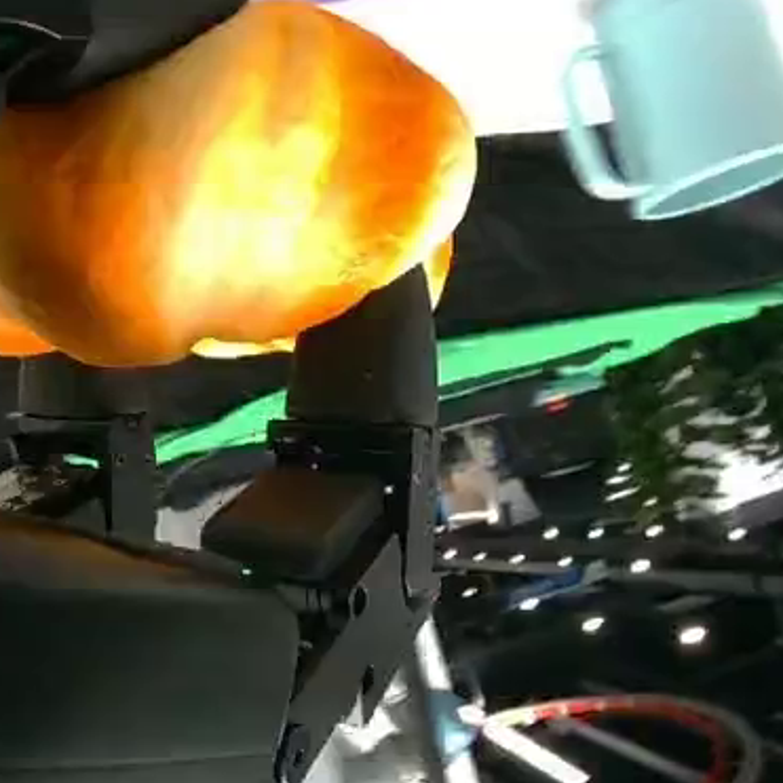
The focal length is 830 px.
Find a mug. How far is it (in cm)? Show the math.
Position in the image: (697, 81)
Edges: (564, 144), (776, 38)
Size in pixels = sqrt((776 - 564)^2 + (144 - 38)^2) = 237 px
Physical size: about 9.3 cm
Depth = focal length * physical size / size in pixels = 830 * 9.3 / 237 = 32.6 cm
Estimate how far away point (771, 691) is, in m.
3.800
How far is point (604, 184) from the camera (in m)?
0.343
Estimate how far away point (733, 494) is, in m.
3.833
